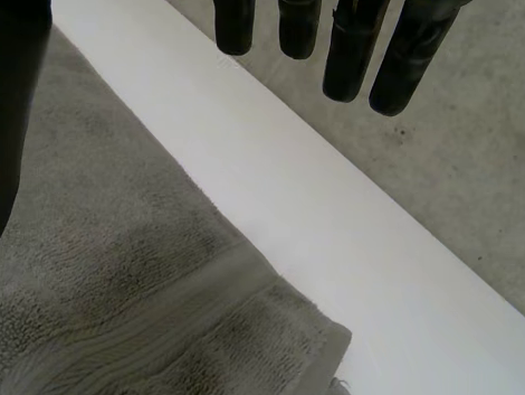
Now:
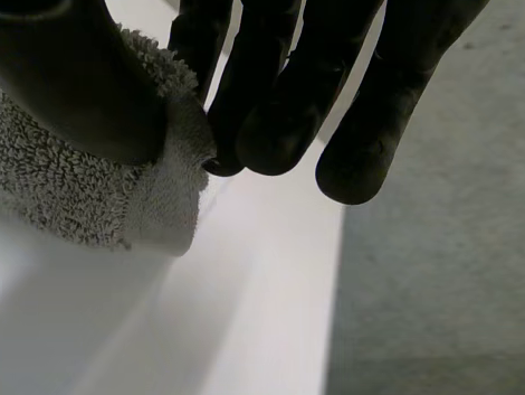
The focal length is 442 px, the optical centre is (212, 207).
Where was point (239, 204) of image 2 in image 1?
out of view
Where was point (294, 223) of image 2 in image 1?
out of view
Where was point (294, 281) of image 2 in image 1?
out of view
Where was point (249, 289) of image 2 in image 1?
out of view
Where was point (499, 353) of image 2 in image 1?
out of view
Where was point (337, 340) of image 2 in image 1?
out of view
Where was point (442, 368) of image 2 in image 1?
out of view
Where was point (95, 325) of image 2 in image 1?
out of view
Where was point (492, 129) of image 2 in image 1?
out of view
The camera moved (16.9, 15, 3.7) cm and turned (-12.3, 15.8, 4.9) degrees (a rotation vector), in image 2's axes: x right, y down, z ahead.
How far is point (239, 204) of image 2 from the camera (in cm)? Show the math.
In image 1: out of view, so can't triangulate
Depth by eye ≈ 36.9 cm
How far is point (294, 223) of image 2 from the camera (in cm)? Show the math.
In image 1: out of view, so can't triangulate
Depth by eye ≈ 41.5 cm
